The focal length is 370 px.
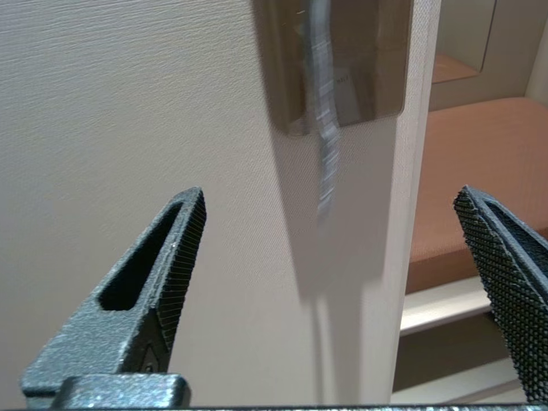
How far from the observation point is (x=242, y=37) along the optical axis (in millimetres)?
195

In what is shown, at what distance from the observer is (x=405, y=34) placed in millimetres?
191

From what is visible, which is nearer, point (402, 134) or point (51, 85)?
point (51, 85)

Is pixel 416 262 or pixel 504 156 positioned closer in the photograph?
pixel 416 262

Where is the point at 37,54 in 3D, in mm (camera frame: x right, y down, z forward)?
(-110, -70, 182)

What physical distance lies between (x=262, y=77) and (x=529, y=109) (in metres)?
0.930

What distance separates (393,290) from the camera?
0.343 metres

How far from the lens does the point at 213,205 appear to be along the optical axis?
0.248 m

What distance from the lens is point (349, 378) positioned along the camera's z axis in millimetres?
418

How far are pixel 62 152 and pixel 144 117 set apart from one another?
48mm

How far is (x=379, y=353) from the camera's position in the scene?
0.402 meters

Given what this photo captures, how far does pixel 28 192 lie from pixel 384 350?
0.358 meters

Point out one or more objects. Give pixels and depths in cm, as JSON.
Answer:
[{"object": "brown plate", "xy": [334, 57], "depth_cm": 18.8}]

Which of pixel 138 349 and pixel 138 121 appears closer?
pixel 138 349

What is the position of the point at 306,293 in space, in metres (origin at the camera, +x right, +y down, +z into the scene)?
(0.027, 0.075, 0.318)

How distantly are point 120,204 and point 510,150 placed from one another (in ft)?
2.550

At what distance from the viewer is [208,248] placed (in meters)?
0.267

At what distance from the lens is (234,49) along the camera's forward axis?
7.77 inches
